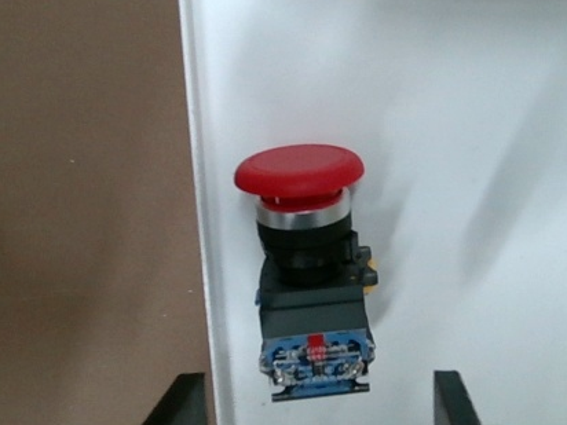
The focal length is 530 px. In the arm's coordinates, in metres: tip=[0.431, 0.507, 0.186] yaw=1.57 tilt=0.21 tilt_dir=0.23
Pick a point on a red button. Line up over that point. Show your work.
Red button: at (308, 267)
Spot straight below the gripper: (319, 271)
Error right in the image ≈ -0.004 m
Error up in the image ≈ 0.002 m
Image right, in the arm's axes = (cos(yaw), sin(yaw)) = (cos(1.57), sin(1.57)) = (0.001, 1.000)
Image up, in the arm's axes = (-sin(yaw), cos(yaw)) = (-1.000, 0.001)
Move = error right × image right + error up × image up = -0.004 × (0.001, 1.000) + 0.002 × (-1.000, 0.001) = (-0.002, -0.004) m
Goal = tip + move = (0.431, 0.507) + (-0.002, -0.004) = (0.429, 0.503) m
Length of the move = √((-0.002)² + (-0.004)²) = 0.004 m
Lined up before moving (within 0.02 m)? 0.004 < 0.02, so yes
